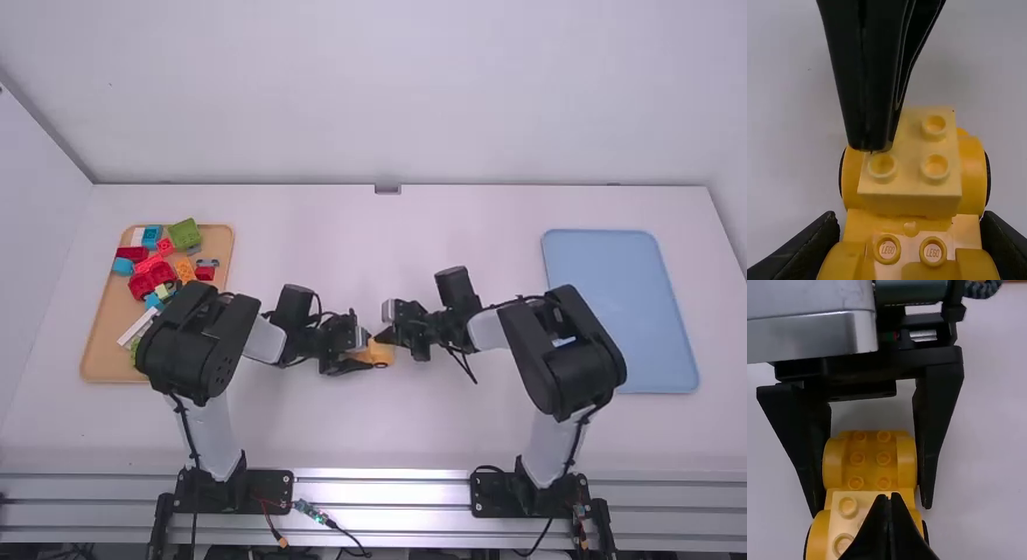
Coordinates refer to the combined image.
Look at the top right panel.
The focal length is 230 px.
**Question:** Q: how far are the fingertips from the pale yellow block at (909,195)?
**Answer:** 2.7 cm

